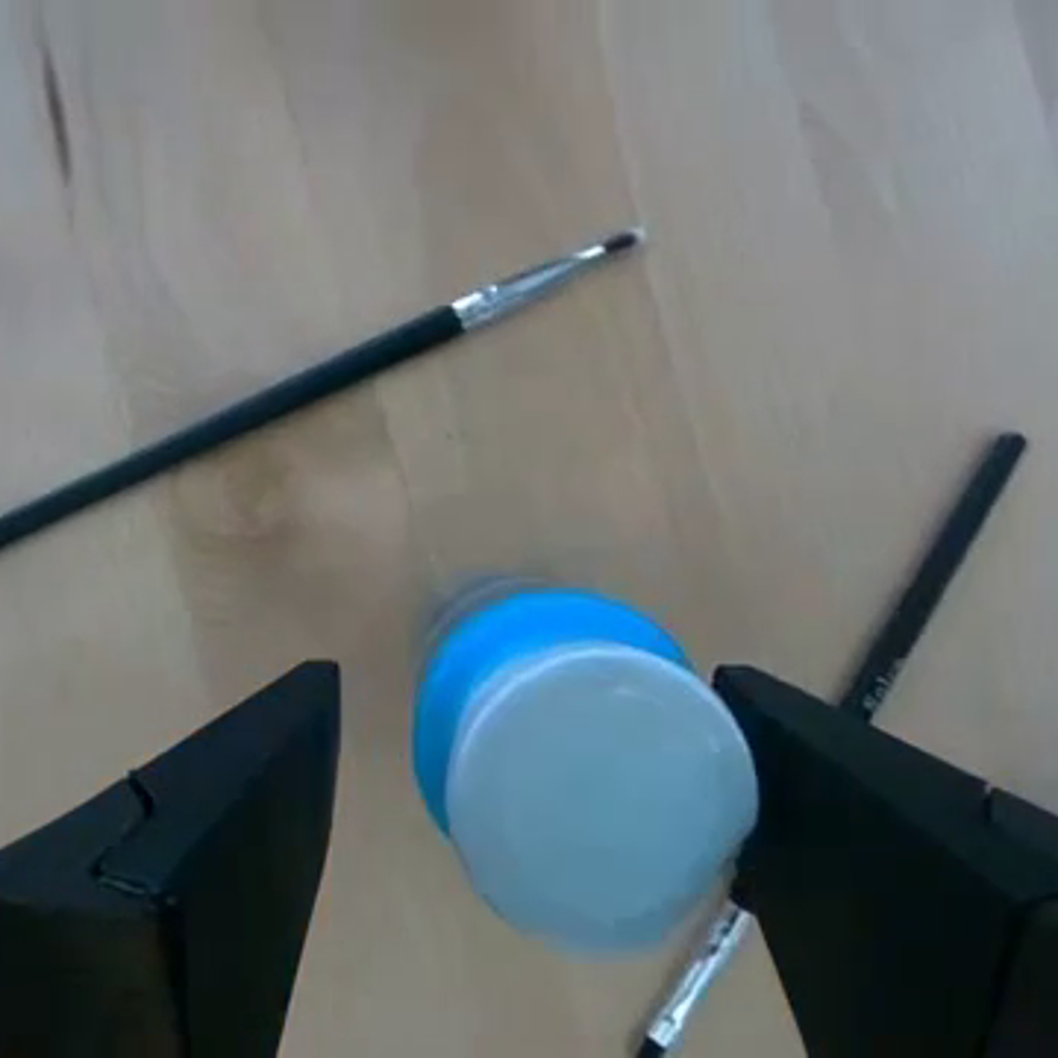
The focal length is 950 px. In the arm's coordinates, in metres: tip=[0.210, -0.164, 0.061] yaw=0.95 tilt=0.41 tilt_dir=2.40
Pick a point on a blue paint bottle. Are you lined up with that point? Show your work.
Blue paint bottle: pixel (580, 771)
Where the gripper would land: (523, 704)
Offset right in the image ≈ 0.002 m
Offset up in the image ≈ -0.002 m
Image right, in the arm's axes = (cos(yaw), sin(yaw)) = (cos(0.95), sin(0.95)) = (0.582, 0.813)
Image up, in the arm's axes = (-sin(yaw), cos(yaw)) = (-0.813, 0.582)
Move = offset right × image right + offset up × image up = 0.002 × (0.582, 0.813) + (-0.002) × (-0.813, 0.582) = (0.003, 0.000) m
Goal = tip + move = (0.210, -0.164) + (0.003, 0.000) = (0.213, -0.164) m
Length of the move = √(0.003² + 0.000²) = 0.003 m
Lined up (within 0.02 m)? 0.003 < 0.02, so yes
